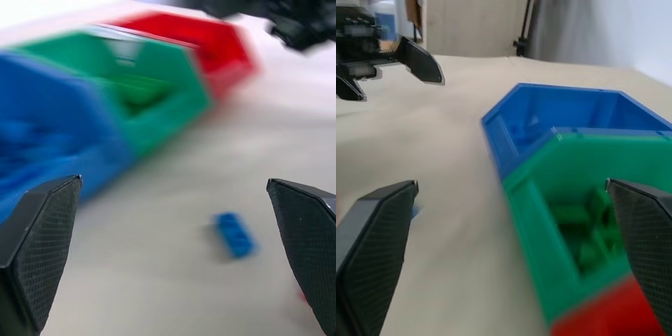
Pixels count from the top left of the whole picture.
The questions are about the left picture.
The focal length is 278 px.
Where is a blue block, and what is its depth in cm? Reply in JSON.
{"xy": [235, 234], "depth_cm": 18.9}
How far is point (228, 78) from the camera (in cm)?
32.4
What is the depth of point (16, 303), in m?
0.06
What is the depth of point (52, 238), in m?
0.07
